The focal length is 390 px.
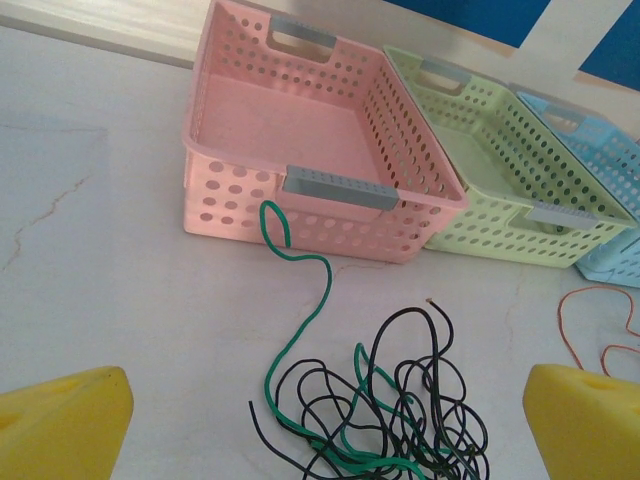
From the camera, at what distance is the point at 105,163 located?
0.313m

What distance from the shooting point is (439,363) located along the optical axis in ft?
0.936

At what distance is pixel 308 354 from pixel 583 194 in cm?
36.5

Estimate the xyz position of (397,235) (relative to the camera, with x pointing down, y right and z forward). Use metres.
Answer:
(-0.003, 0.060, 0.309)

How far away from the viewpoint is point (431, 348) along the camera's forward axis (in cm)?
29.3

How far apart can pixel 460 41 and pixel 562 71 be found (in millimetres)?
195

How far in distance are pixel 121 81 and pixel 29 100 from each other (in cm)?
9.0

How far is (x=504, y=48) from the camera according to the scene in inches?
22.07

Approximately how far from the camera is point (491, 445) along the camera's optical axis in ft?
0.830

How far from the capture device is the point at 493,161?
55.6 centimetres

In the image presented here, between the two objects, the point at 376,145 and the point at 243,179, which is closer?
the point at 243,179

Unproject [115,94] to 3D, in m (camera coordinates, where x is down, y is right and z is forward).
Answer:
(-0.141, -0.200, 0.380)

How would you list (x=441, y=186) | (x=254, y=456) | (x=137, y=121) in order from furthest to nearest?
(x=137, y=121) → (x=441, y=186) → (x=254, y=456)

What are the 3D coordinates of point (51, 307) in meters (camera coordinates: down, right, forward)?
(0.039, -0.153, 0.221)

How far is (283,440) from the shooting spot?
21.4 centimetres

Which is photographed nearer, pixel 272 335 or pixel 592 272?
pixel 272 335

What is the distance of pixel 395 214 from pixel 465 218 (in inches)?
3.36

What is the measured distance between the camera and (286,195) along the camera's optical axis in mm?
262

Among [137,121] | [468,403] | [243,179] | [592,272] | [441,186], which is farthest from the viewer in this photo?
[592,272]

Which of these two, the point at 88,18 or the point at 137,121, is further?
the point at 88,18

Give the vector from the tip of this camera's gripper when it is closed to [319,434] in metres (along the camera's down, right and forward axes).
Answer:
(0.076, -0.002, 0.129)

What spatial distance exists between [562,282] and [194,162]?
0.387m

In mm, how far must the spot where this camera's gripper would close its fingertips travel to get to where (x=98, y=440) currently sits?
51

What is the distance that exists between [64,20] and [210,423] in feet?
1.542

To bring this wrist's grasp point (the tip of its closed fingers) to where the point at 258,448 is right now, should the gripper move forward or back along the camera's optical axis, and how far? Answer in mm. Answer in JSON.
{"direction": "forward", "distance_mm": 113}

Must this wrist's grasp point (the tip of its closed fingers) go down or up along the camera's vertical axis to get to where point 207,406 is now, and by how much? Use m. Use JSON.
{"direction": "down", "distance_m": 0.056}

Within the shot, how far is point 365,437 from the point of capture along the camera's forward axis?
0.230m
